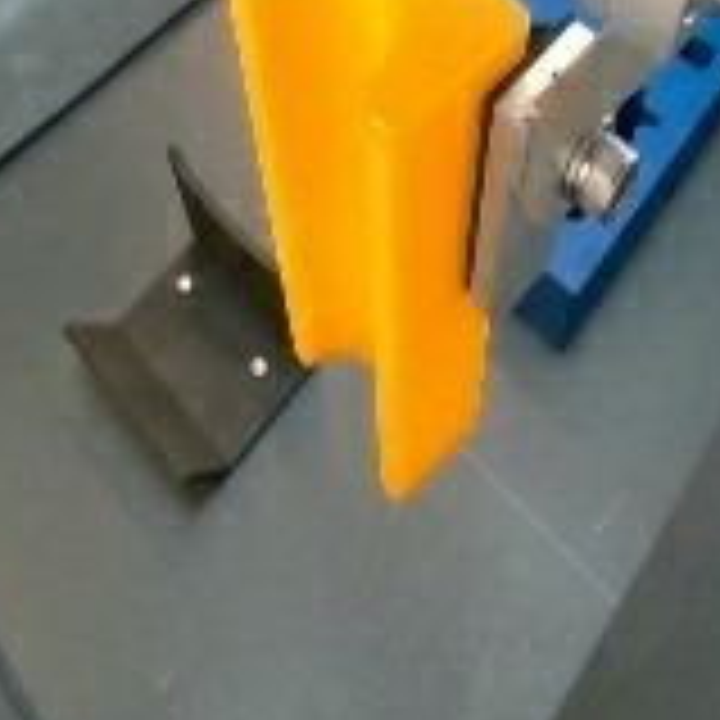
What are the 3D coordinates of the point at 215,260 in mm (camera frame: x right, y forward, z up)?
(-100, 489, 52)

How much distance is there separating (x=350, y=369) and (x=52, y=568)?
0.652 ft

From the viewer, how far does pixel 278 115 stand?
0.464 feet

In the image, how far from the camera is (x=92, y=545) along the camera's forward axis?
1.390 ft

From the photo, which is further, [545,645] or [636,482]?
[636,482]

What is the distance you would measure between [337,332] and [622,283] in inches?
13.53

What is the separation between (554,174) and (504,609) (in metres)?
0.314

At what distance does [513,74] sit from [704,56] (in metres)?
0.461

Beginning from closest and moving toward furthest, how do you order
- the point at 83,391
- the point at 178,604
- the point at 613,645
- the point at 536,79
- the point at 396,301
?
the point at 536,79
the point at 396,301
the point at 613,645
the point at 178,604
the point at 83,391

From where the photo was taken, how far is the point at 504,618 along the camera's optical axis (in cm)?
39.0

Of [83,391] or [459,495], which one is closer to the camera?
[459,495]

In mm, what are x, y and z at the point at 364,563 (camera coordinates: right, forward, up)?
(3, 408, -87)

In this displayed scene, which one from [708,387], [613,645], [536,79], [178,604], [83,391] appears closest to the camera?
[536,79]

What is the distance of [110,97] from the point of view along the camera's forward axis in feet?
1.887

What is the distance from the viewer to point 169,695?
0.387m

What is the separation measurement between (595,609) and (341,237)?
0.293 m

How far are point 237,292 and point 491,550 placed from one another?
0.208 m

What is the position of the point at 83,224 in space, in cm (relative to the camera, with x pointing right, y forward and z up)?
(-20.5, 52.3, 7.6)

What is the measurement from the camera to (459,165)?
0.375 feet

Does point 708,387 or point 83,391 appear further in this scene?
point 83,391

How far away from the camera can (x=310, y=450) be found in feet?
1.437

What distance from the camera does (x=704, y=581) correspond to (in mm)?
351

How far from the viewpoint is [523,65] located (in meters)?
0.107
